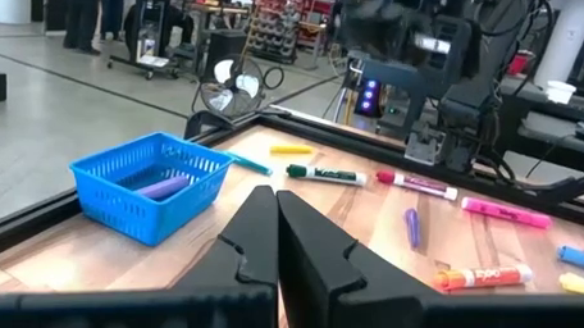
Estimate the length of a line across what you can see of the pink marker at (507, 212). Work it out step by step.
Actual size ≈ 9.7 cm
Edges: (463, 202), (551, 223)
Size in the image = √((551 − 463)² + (223 − 202)²) = 90 px
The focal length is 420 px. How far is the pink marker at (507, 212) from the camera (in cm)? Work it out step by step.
Depth = focal length × actual size ÷ size in the image = 420 × 9.7 ÷ 90 = 45.3 cm
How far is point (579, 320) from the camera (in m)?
0.035
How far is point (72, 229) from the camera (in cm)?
33.0
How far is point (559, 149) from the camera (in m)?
0.614
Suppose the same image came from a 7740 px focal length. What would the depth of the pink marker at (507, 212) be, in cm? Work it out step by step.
Depth = focal length × actual size ÷ size in the image = 7740 × 9.7 ÷ 90 = 834.2 cm
